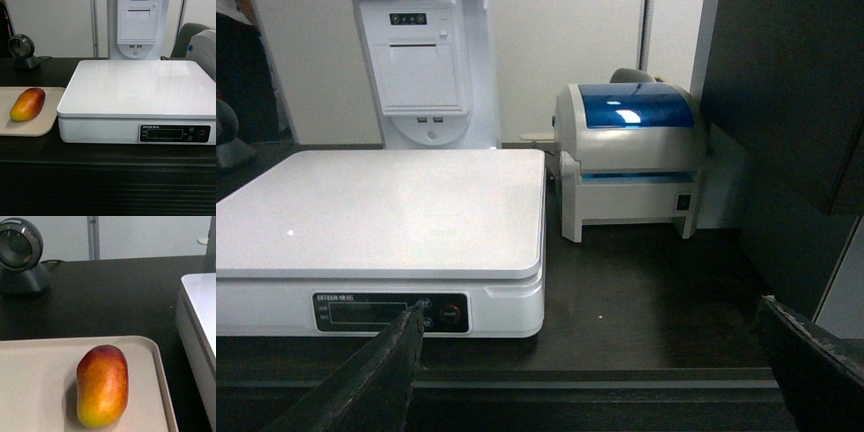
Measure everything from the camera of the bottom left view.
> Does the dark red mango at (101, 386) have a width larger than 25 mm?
yes
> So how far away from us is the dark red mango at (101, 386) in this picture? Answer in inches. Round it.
around 15 in
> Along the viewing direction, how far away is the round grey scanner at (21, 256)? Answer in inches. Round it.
around 25 in
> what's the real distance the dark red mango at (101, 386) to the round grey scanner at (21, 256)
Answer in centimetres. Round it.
around 37 cm
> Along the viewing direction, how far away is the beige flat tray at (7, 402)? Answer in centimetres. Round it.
around 44 cm
